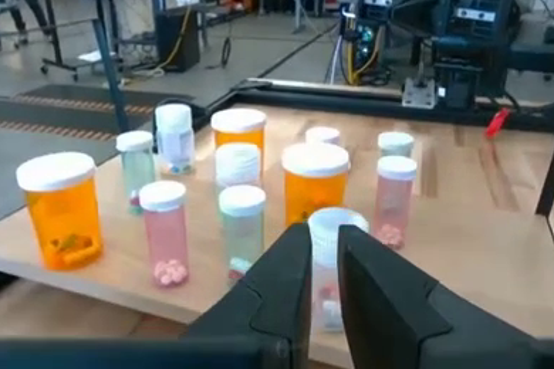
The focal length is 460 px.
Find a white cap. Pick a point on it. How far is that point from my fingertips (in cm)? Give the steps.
Where the fingertips would meet: pixel (326, 244), depth ≈ 11.0 cm
White cap: pixel (54, 172), depth ≈ 31.0 cm
Ahead = object depth - fingertip depth = 31.0 - 11.0 = 20.0 cm
Right of the fingertips ≈ -16.5 cm
Down from the fingertips ≈ -1.3 cm
Total distance = √(ahead² + right² + down²) = √(20.0² + (-16.5)² + (-1.3)²) = 26.0 cm
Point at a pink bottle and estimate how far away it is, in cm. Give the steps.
Position in the image: (161, 195)
Edge pixels: (162, 182), (166, 287)
Size in the image = √((166 - 162)² + (287 - 182)²) = 105 px
Physical size ≈ 7.1 cm
Distance from the camera = focal length · physical size / size in the image = 460 · 7.1 / 105 = 31.1 cm
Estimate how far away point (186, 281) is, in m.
0.307
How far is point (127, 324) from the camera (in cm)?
30.5
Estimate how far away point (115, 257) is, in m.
0.326
